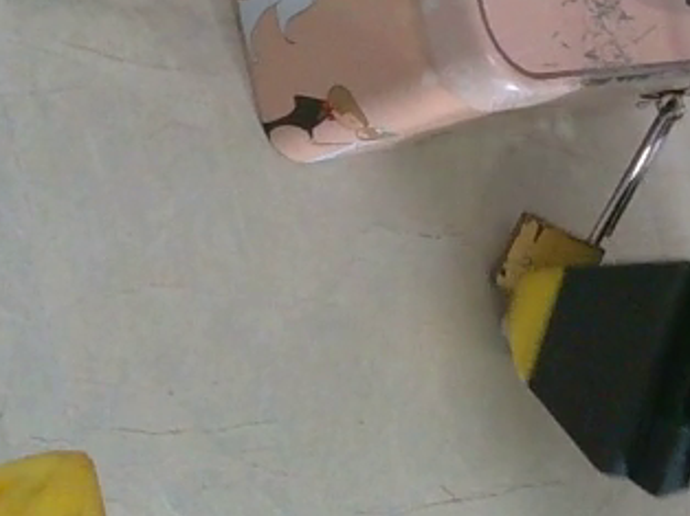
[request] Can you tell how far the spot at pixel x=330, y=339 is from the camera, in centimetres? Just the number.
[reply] 24.5
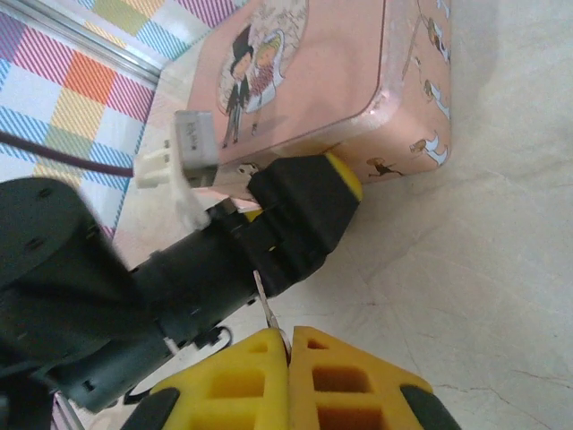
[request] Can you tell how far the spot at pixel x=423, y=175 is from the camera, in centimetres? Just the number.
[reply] 24.6
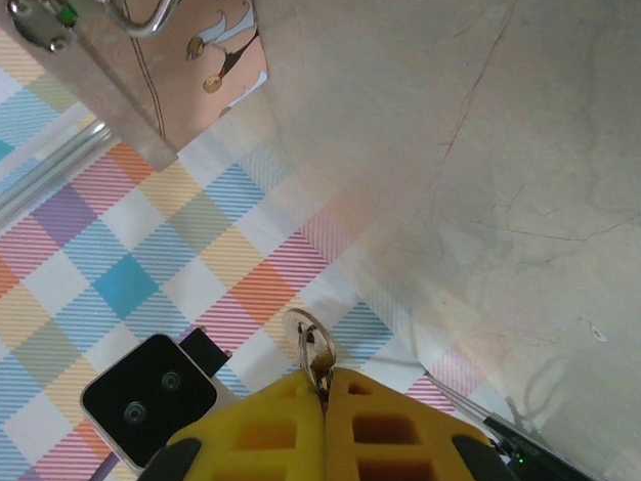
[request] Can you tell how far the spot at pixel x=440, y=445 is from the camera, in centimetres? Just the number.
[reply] 6.1
